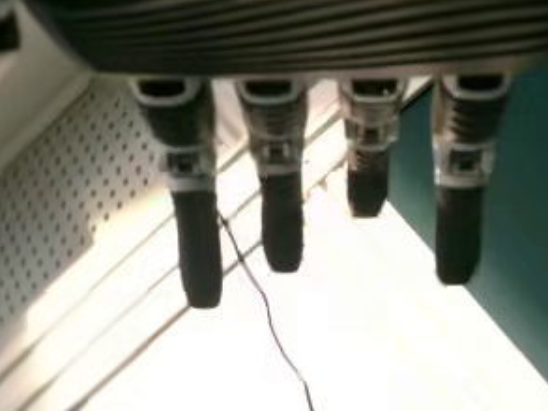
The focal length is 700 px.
(1) If I'm looking through this camera, how far away is the point at (165, 354)?
a: 775 mm b: 3043 mm c: 1535 mm d: 6031 mm
Solution: a
(2) In this picture, how far from the camera is the point at (481, 376)?
a: 627 mm b: 2145 mm c: 1160 mm d: 3968 mm
Solution: a
(3) I need the depth offset of the point at (103, 90) relative to the point at (505, 346), please.
a: 719 mm b: 1505 mm c: 343 mm d: 3149 mm
Solution: c
(4) Range to the point at (533, 370)?
a: 607 mm b: 303 mm
Solution: a
(5) What depth would a depth sensor at the camera report for the point at (399, 342)?
a: 333 mm b: 164 mm c: 1365 mm d: 674 mm
Solution: d
(6) depth from camera for the point at (266, 408)
a: 1453 mm b: 342 mm c: 705 mm
Solution: c
